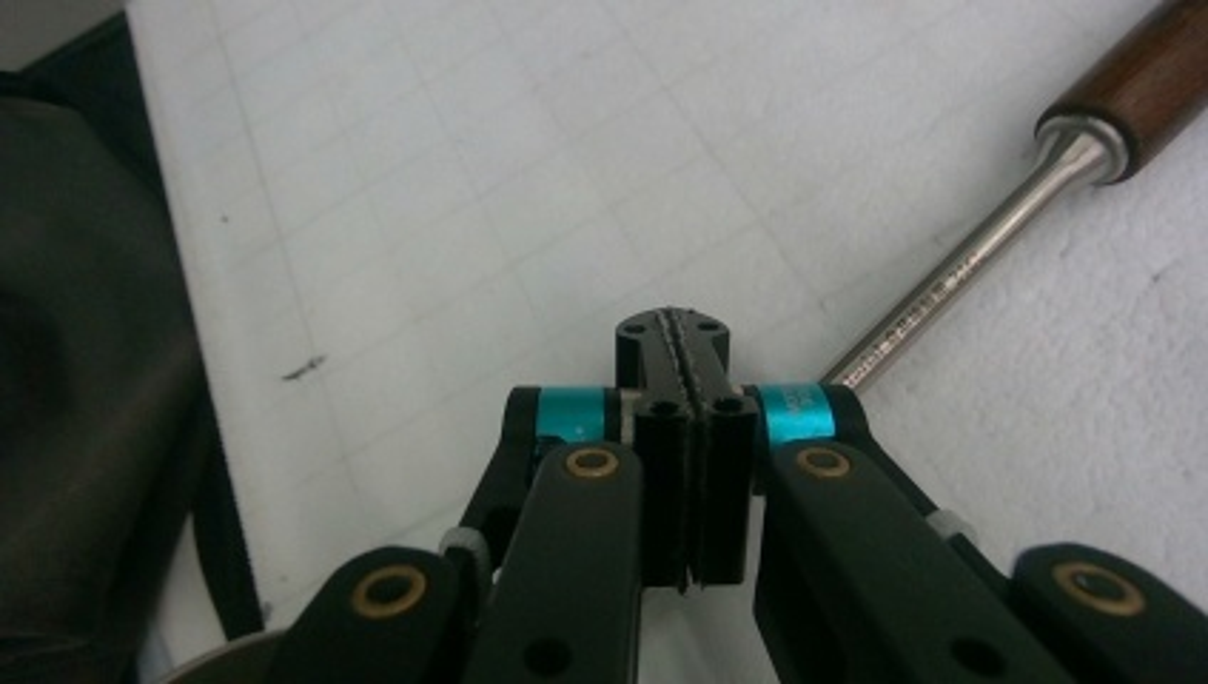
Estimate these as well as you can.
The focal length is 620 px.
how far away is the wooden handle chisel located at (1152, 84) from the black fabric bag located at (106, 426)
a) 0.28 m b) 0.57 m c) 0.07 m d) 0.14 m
a)

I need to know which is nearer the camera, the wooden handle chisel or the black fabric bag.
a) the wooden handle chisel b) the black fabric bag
a)

